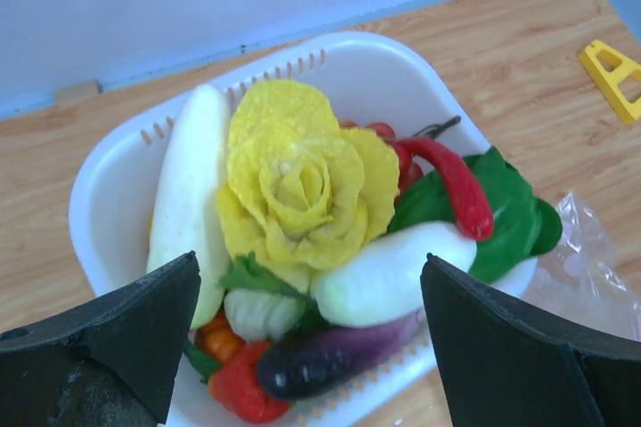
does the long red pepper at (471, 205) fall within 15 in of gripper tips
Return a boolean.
True
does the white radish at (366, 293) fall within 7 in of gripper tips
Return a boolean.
True
